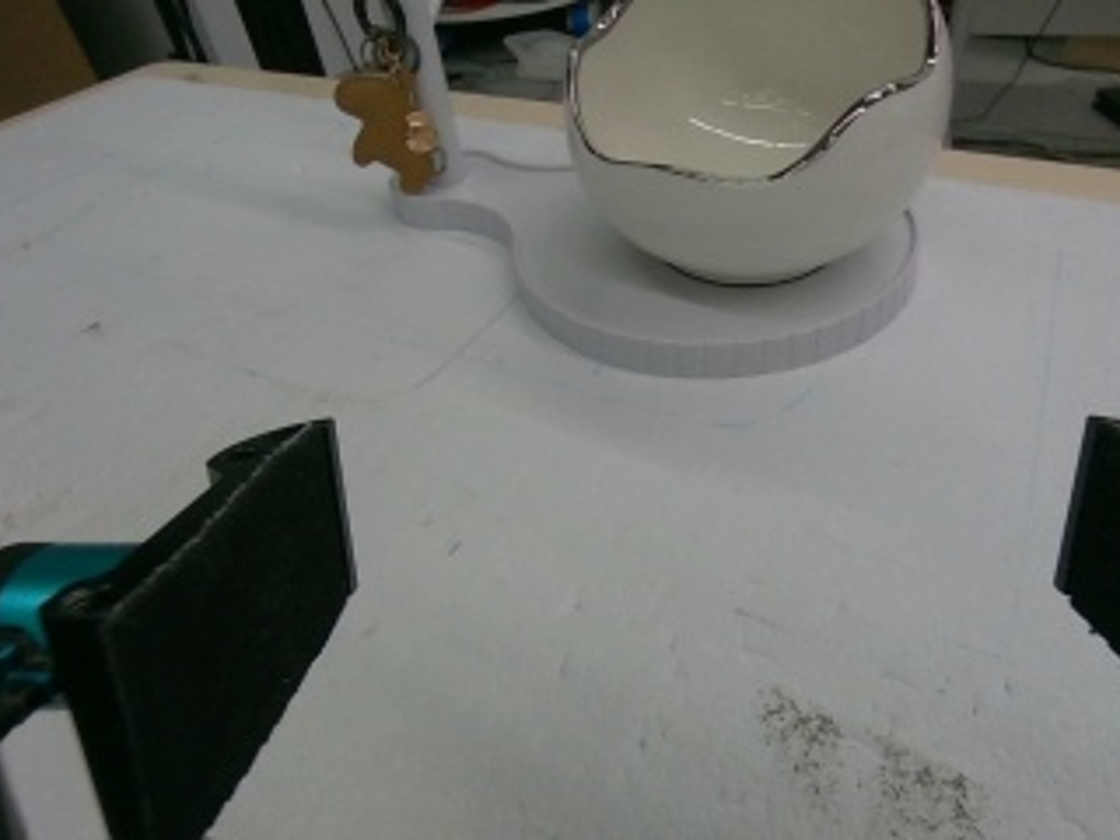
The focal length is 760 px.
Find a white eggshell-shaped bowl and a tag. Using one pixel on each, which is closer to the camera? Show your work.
White eggshell-shaped bowl: at (761, 106), depth ≈ 31.2 cm
Tag: at (397, 141), depth ≈ 34.4 cm
Comparison: 31.2 < 34.4
Closer: white eggshell-shaped bowl
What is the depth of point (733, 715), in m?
0.180
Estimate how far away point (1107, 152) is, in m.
1.728
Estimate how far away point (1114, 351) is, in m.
0.264
